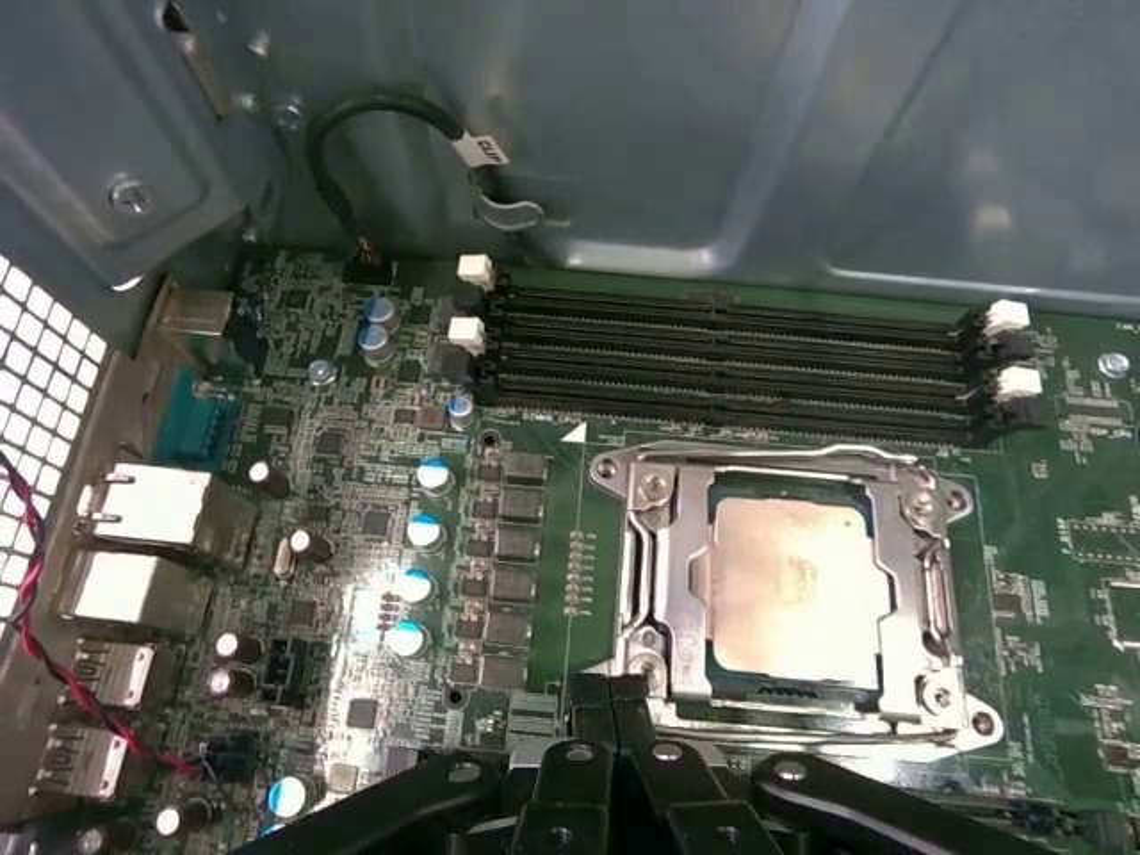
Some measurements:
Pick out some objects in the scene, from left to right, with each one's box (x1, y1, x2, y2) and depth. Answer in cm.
green motherboard: [150, 253, 1140, 853], 17.9 cm
blue-topped cylindrical capacitor: [265, 775, 321, 819], 15.1 cm
blue-topped cylindrical capacitor: [356, 324, 395, 367], 19.3 cm
blue-topped cylindrical capacitor: [363, 297, 401, 333], 19.7 cm
blue-topped cylindrical capacitor: [385, 620, 431, 659], 16.4 cm
blue-topped cylindrical capacitor: [394, 568, 436, 606], 16.9 cm
blue-topped cylindrical capacitor: [406, 513, 445, 552], 17.3 cm
blue-topped cylindrical capacitor: [415, 458, 454, 497], 17.9 cm
blue-topped cylindrical capacitor: [447, 392, 476, 431], 18.6 cm
black RAM slot: [477, 374, 971, 444], 19.4 cm
black RAM slot: [492, 289, 958, 353], 20.3 cm
black RAM slot: [492, 315, 962, 381], 19.9 cm
black RAM slot: [495, 344, 967, 413], 19.7 cm
metal CPU socket bracket: [591, 442, 1003, 750], 17.0 cm

